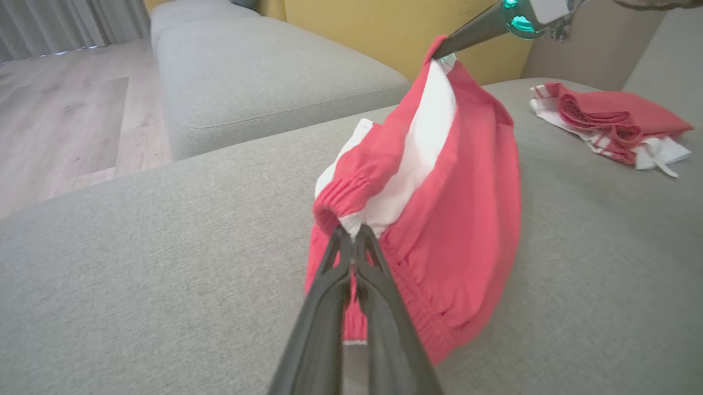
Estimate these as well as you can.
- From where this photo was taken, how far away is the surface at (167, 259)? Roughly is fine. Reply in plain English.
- Roughly 21cm from the viewpoint.
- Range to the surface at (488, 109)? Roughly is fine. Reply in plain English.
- Maybe 27cm.
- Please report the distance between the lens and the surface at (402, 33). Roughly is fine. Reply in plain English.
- Maybe 69cm.
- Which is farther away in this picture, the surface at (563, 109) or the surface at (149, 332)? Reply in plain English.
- The surface at (563, 109) is farther.
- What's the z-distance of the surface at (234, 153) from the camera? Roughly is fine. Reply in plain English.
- Roughly 34cm from the viewpoint.
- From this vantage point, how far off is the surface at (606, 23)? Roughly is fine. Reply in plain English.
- 57cm, roughly.
